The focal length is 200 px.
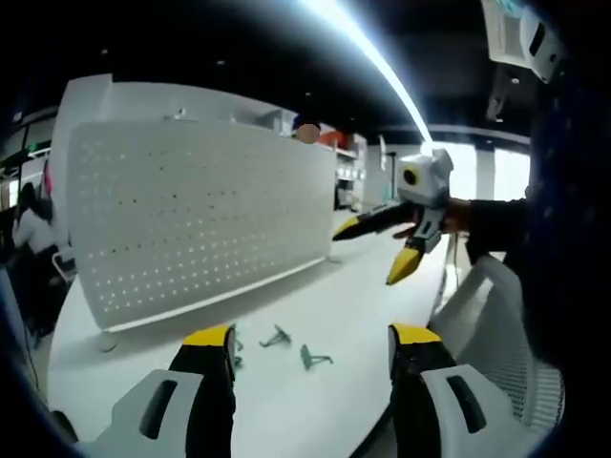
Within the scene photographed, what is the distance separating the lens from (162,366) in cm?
18.9

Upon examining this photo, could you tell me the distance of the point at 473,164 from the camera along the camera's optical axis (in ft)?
11.68

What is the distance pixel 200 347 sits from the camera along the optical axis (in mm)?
79

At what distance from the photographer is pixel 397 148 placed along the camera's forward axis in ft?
16.27

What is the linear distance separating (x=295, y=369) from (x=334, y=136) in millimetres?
4831

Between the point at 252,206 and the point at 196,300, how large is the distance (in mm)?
238

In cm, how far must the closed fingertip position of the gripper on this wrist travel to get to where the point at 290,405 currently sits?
16.6

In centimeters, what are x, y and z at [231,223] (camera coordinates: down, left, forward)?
(-1.9, 16.1, 40.1)

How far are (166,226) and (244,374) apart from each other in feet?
0.90

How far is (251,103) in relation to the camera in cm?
274.8

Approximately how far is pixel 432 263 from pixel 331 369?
0.60 m

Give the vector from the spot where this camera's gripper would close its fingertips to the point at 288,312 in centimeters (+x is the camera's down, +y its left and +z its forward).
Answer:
(10.8, 3.7, 25.8)

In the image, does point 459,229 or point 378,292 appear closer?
point 459,229

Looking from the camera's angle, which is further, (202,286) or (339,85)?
(339,85)

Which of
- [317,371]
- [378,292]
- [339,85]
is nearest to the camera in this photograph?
[317,371]

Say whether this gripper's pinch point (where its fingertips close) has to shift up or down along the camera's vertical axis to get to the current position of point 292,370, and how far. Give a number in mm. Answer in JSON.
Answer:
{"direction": "down", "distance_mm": 143}

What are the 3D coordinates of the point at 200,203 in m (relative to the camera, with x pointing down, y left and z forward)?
(-0.055, 0.204, 0.339)

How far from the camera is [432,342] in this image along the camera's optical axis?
0.249 ft

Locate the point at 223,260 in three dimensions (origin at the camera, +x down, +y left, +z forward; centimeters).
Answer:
(5.7, 17.9, 40.0)

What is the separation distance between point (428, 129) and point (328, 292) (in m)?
5.16

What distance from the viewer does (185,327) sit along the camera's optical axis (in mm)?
291

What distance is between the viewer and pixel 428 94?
260.0 cm

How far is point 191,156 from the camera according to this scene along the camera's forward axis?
30.5 centimetres

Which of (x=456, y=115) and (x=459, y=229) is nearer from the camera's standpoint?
(x=459, y=229)

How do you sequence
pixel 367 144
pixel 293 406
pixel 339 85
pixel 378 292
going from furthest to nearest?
1. pixel 367 144
2. pixel 339 85
3. pixel 378 292
4. pixel 293 406

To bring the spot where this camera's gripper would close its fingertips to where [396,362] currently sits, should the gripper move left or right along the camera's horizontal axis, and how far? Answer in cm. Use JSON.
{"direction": "right", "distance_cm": 4.3}

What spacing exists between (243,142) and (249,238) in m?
0.21
